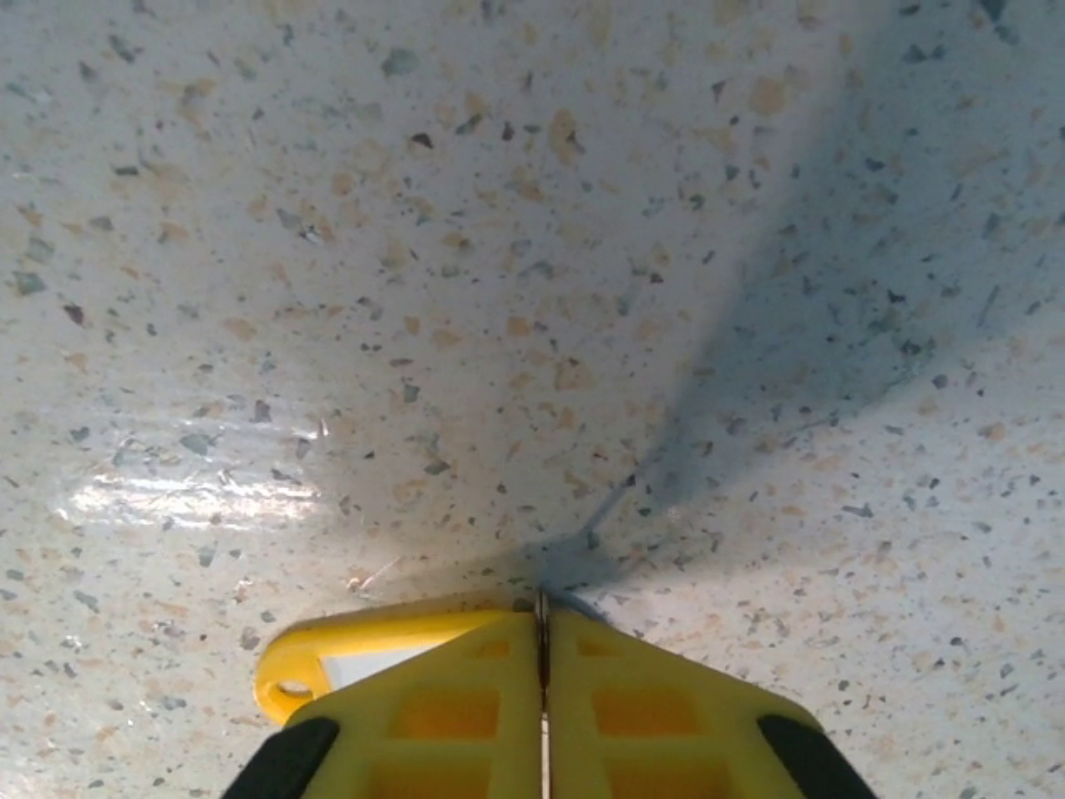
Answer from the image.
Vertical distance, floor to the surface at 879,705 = 0.000 m
